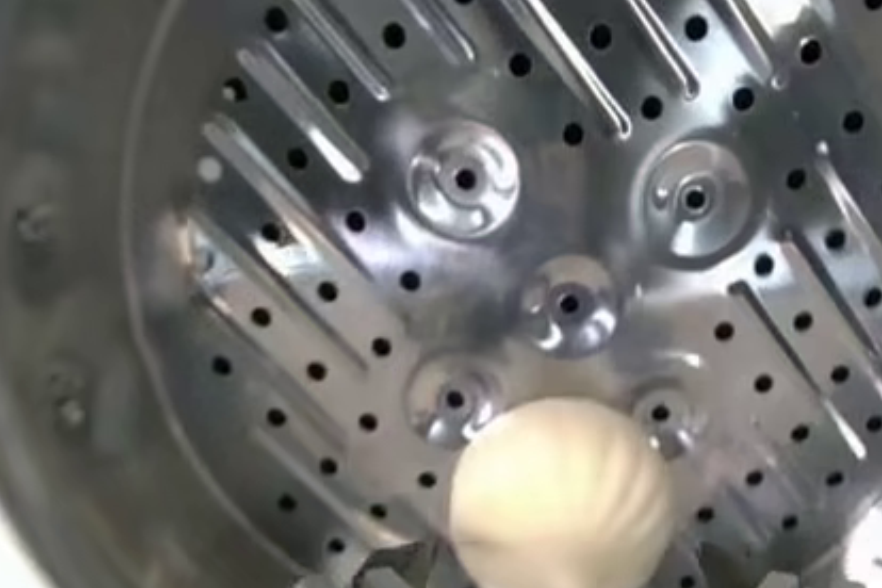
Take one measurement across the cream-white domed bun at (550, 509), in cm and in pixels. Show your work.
Actual size ≈ 7.2 cm
Endpoints: (450, 509), (670, 509)
Size in pixels = 670 - 450 = 220 px
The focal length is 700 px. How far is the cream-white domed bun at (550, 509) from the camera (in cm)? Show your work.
Distance = focal length * actual size / size in pixels = 700 * 7.2 / 220 = 22.9 cm
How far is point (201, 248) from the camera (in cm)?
21.8
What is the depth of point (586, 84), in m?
0.21
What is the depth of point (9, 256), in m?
0.16
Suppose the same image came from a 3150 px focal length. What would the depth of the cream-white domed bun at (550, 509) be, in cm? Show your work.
Distance = focal length * actual size / size in pixels = 3150 * 7.2 / 220 = 103.1 cm
